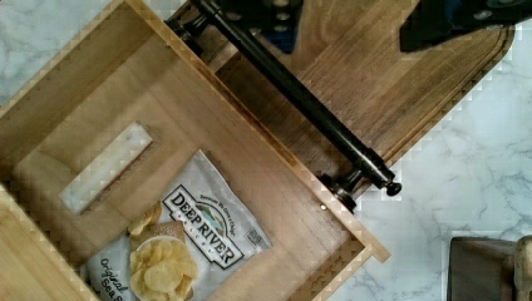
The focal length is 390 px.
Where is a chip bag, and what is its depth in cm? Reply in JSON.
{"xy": [201, 231], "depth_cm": 40.0}
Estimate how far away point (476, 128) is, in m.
0.45
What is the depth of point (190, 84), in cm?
45.1
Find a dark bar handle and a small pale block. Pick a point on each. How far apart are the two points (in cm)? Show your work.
Dark bar handle: at (301, 99), depth ~ 38.3 cm
Small pale block: at (107, 166), depth ~ 41.6 cm
Difference in the image plane ~ 21.7 cm
Depth difference = 41.6 - 38.3 = 3.3 cm
Total distance = sqrt(difference in the image plane**2 + depth difference**2) = sqrt(21.7**2 + 3.3**2) = 21.9 cm
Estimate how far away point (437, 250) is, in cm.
44.1
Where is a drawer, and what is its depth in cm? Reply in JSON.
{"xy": [188, 107], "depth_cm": 44.9}
